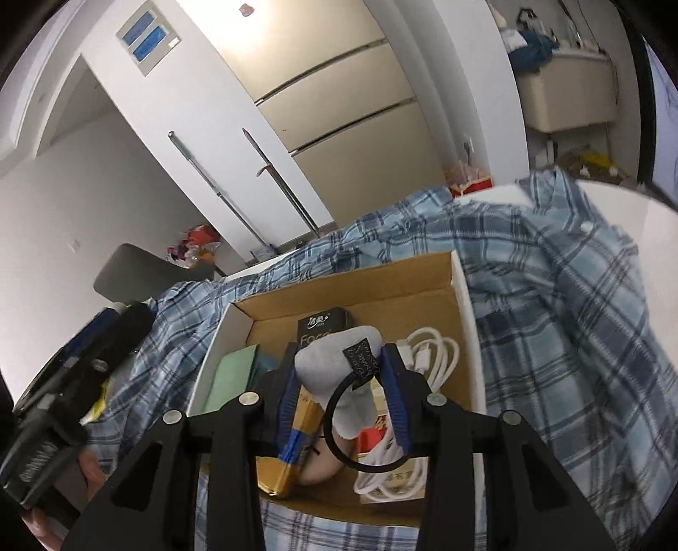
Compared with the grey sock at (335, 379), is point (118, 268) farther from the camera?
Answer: yes
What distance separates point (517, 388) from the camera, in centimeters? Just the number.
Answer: 13.2
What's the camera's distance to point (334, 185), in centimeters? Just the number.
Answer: 100.2
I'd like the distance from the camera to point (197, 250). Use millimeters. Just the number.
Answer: 2481
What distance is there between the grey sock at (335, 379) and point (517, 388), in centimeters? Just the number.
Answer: 12.6
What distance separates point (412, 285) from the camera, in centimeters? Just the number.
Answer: 21.3
